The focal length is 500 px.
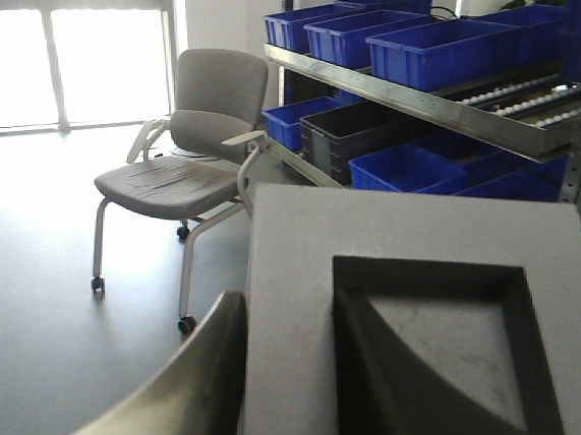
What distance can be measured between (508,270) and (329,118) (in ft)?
8.019

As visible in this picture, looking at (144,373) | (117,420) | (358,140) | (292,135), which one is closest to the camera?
(117,420)

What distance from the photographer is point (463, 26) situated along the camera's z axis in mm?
1956

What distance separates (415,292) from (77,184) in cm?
300.3

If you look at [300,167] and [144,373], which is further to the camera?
[300,167]

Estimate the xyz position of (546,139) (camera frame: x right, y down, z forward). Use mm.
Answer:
(715, -218, 1407)

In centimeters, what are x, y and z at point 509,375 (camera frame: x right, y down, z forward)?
(5.4, 3.9, 12.8)

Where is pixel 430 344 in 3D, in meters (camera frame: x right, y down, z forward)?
(0.036, 0.032, 0.129)

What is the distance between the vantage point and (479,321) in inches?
5.26

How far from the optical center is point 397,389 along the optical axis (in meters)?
0.078

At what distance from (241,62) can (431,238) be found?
6.066 ft

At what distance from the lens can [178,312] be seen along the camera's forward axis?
186.0cm

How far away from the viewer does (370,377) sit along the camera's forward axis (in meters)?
0.084

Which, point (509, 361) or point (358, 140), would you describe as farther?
point (358, 140)

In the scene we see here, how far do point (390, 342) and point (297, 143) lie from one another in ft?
8.830

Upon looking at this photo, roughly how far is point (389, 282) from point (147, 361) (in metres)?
1.642

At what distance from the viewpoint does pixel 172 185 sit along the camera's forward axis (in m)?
1.808

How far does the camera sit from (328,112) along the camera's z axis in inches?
98.31

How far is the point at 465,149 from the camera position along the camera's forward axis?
7.628 ft

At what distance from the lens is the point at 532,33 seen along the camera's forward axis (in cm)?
186.6

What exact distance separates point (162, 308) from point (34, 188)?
141.3 cm

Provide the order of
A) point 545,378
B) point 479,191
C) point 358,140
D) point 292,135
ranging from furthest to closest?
point 292,135 → point 358,140 → point 479,191 → point 545,378

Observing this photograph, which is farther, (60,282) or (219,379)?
(60,282)
